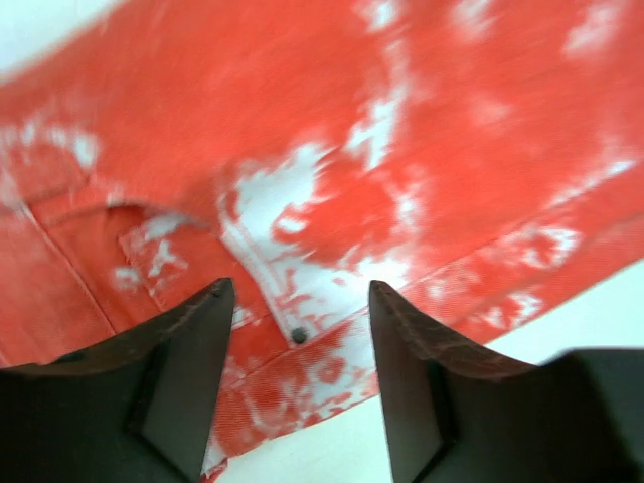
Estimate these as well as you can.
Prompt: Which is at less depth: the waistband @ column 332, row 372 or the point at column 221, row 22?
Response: The point at column 221, row 22

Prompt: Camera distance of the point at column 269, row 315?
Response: Approx. 185 mm

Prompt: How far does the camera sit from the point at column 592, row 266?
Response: Approx. 209 mm

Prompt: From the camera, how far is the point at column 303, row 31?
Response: Approx. 170 mm

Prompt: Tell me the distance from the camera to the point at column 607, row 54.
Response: Approx. 190 mm

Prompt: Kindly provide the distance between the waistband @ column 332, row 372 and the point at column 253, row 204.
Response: Approx. 89 mm

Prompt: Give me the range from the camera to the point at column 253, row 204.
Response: Approx. 175 mm

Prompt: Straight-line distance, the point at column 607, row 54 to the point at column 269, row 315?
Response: Approx. 206 mm

